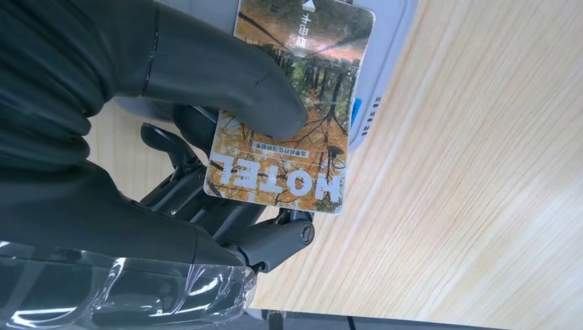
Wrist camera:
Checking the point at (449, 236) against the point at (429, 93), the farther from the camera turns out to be the point at (449, 236).
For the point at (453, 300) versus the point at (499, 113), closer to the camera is the point at (499, 113).
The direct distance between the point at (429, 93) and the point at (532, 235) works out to 6.1 inches.
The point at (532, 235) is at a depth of 8.7 inches.
